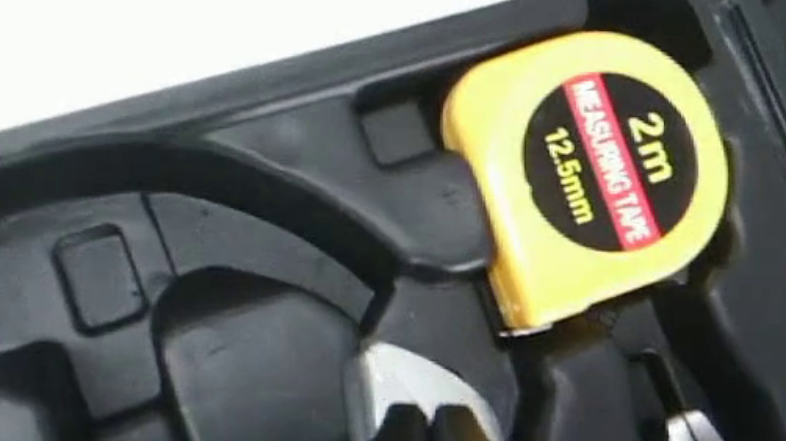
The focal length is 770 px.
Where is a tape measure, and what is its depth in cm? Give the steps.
Location: (586, 135)
Edge pixels: (549, 41), (632, 290)
Size in the image = √((632 − 549)² + (290 − 41)²) = 262 px
True size ≈ 5.5 cm
Depth = focal length × true size / size in the image = 770 × 5.5 / 262 = 16.2 cm
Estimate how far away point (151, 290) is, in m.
0.147
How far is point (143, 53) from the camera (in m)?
0.176
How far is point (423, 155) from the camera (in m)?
0.155
